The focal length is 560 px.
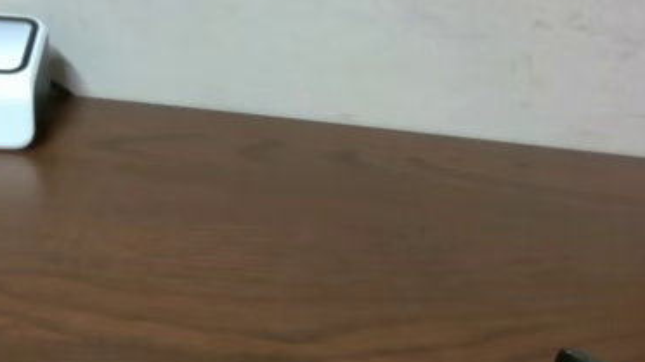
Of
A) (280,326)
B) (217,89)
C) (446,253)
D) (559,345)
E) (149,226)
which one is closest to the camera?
(280,326)

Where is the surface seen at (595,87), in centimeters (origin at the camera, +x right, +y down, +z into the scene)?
(28.1, -9.7, 62.5)

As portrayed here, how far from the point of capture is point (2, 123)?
1.451ft

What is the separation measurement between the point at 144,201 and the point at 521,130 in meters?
0.419

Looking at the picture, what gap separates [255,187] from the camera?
1.557ft

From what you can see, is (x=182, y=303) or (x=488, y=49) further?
(x=488, y=49)

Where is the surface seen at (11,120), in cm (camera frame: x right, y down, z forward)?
(-26.0, -5.1, 44.2)

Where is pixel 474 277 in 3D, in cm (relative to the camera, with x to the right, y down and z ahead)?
(10.7, 7.0, 41.6)

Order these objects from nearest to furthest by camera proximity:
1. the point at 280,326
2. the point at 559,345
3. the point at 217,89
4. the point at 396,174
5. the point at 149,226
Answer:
1. the point at 280,326
2. the point at 559,345
3. the point at 149,226
4. the point at 396,174
5. the point at 217,89

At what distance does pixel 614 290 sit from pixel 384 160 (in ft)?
0.730

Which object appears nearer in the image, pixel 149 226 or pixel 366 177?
pixel 149 226

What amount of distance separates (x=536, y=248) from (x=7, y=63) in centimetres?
47.0

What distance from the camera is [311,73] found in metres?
0.591

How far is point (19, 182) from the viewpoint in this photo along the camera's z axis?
41.9cm

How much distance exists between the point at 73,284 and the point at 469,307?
25.7 centimetres

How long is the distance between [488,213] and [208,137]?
0.265 m

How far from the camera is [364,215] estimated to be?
1.525 feet

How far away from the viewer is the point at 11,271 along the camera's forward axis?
1.092ft

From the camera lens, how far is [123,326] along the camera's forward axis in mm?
312

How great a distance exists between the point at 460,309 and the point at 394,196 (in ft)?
0.469

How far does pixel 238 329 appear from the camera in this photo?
32.7cm

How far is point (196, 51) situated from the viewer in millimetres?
570
